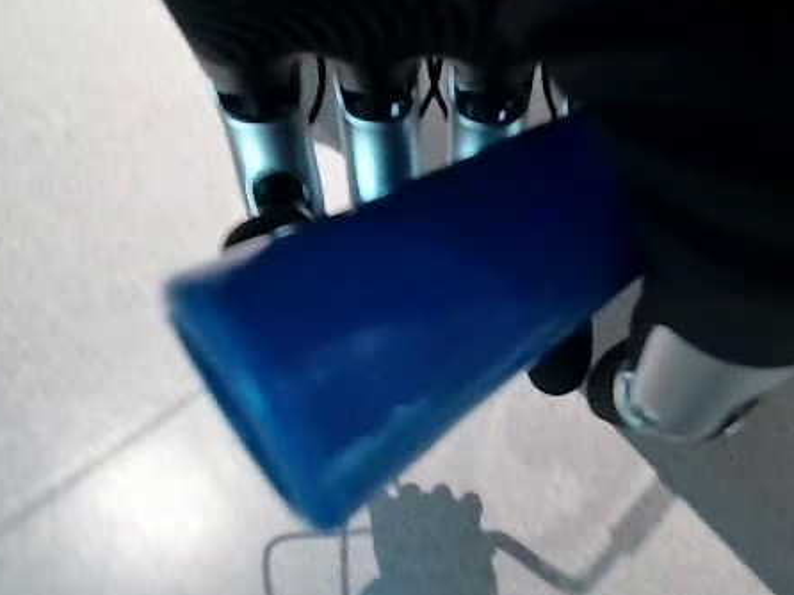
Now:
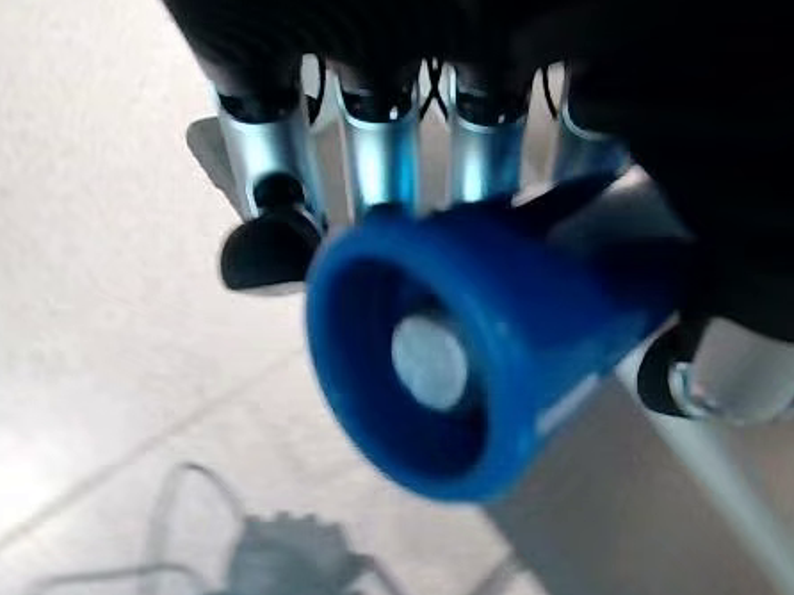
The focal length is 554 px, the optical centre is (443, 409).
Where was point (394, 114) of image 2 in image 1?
on the gripper
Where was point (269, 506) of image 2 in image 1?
hidden
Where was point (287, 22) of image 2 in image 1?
on the gripper
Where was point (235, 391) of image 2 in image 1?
hidden
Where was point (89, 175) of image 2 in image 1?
[77, 46]
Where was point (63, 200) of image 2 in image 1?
[49, 74]
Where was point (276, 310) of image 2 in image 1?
hidden
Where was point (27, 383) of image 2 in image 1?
[18, 264]
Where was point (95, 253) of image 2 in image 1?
[85, 126]
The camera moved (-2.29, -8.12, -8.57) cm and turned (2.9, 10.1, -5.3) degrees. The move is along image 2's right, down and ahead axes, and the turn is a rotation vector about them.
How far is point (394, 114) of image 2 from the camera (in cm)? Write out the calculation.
Same point in image 1: it moves with the camera, so can't triangulate
Estimated depth: about 9.9 cm
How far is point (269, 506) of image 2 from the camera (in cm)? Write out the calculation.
Same point in image 1: hidden, so can't triangulate
Estimated depth: about 42.8 cm
